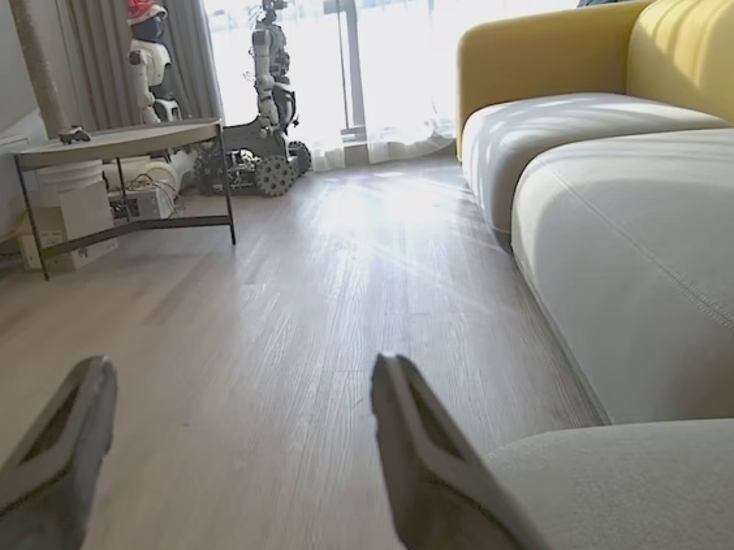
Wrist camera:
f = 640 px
what depth is the spot at pixel 150,118 at
Roughly is fine. Tell me briefly.
3.1 m or so.
what depth is the spot at pixel 207,31 at
Roughly is fine. Tell me briefly.
3.4 m or so.
what depth is the spot at pixel 643,183 at
Roughly is fine. Tell me briefly.
1.1 m or so.
